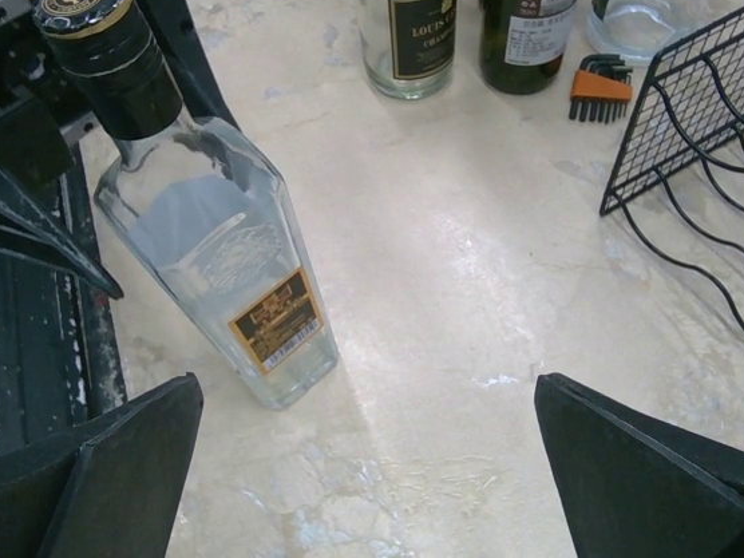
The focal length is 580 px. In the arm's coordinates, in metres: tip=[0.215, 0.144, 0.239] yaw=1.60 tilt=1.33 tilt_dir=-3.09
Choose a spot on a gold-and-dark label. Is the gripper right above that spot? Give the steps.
Gold-and-dark label: pixel (423, 15)
Where the gripper would land: (401, 527)
Offset right in the image ≈ 0.032 m
Offset up in the image ≈ 0.345 m
Image right, in the arm's axes = (cos(yaw), sin(yaw)) = (cos(1.60), sin(1.60)) = (-0.029, 1.000)
Image up, in the arm's axes = (-sin(yaw), cos(yaw)) = (-1.000, -0.029)
Move = offset right * image right + offset up * image up = 0.032 * (-0.029, 1.000) + 0.345 * (-1.000, -0.029) = (-0.346, 0.022) m
Target = tip + move = (0.215, 0.144) + (-0.346, 0.022) = (-0.131, 0.166) m
Length of the move = sqrt((-0.346)^2 + 0.022^2) = 0.347 m
Lined up (within 0.02 m)? 0.347 >= 0.02, so no
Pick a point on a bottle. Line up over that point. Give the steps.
Bottle: pixel (190, 196)
Where the gripper would land: (401, 527)
Offset right in the image ≈ -0.069 m
Offset up in the image ≈ 0.085 m
Image right, in the arm's axes = (cos(yaw), sin(yaw)) = (cos(1.60), sin(1.60)) = (-0.029, 1.000)
Image up, in the arm's axes = (-sin(yaw), cos(yaw)) = (-1.000, -0.029)
Move = offset right * image right + offset up * image up = -0.069 * (-0.029, 1.000) + 0.085 * (-1.000, -0.029) = (-0.083, -0.071) m
Target = tip + move = (0.215, 0.144) + (-0.083, -0.071) = (0.132, 0.073) m
Length of the move = sqrt((-0.083)^2 + (-0.071)^2) = 0.109 m
Already lined up (within 0.02 m)? 0.109 >= 0.02, so no
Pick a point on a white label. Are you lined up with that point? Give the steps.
White label: pixel (538, 35)
Where the gripper would land: (401, 527)
Offset right in the image ≈ 0.123 m
Offset up in the image ≈ 0.342 m
Image right, in the arm's axes = (cos(yaw), sin(yaw)) = (cos(1.60), sin(1.60)) = (-0.029, 1.000)
Image up, in the arm's axes = (-sin(yaw), cos(yaw)) = (-1.000, -0.029)
Move = offset right * image right + offset up * image up = 0.123 * (-0.029, 1.000) + 0.342 * (-1.000, -0.029) = (-0.346, 0.113) m
Target = tip + move = (0.215, 0.144) + (-0.346, 0.113) = (-0.131, 0.257) m
Length of the move = sqrt((-0.346)^2 + 0.113^2) = 0.364 m
Lined up (within 0.02 m)? 0.364 >= 0.02, so no
